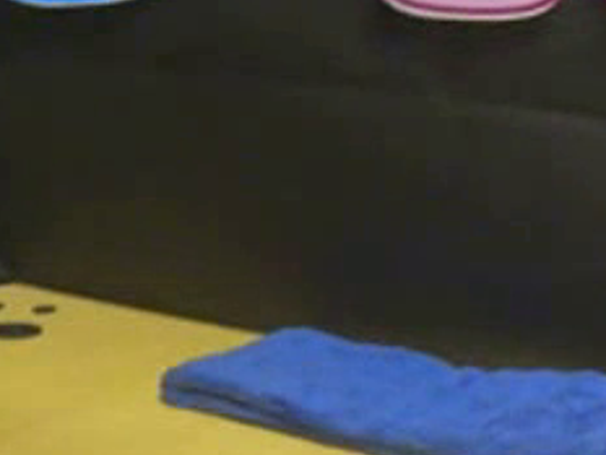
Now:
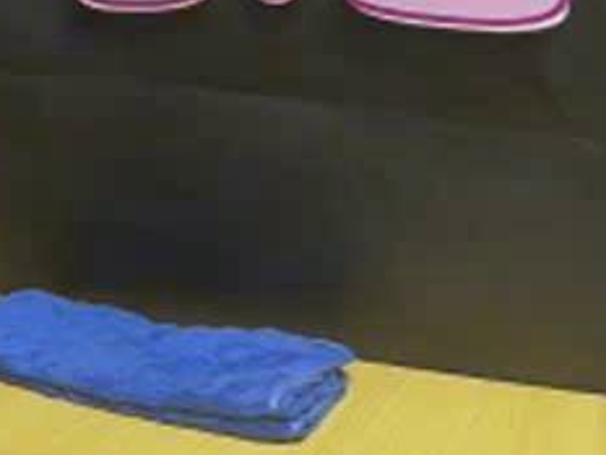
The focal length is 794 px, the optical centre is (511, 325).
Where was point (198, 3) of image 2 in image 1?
[541, 15]
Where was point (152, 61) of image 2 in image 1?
[471, 77]
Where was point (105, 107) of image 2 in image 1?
[397, 133]
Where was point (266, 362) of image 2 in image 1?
out of view
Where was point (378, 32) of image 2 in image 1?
out of view
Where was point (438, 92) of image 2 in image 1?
out of view
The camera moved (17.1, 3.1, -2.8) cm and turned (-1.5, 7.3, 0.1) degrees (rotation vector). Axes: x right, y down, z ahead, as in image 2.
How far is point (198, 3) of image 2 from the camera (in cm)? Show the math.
Match in image 1: (541, 15)
Lens distortion: too large to triangulate
Depth ≈ 48.8 cm
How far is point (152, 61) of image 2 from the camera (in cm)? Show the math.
Match in image 1: (471, 77)
Lens distortion: too large to triangulate
Depth ≈ 50.8 cm
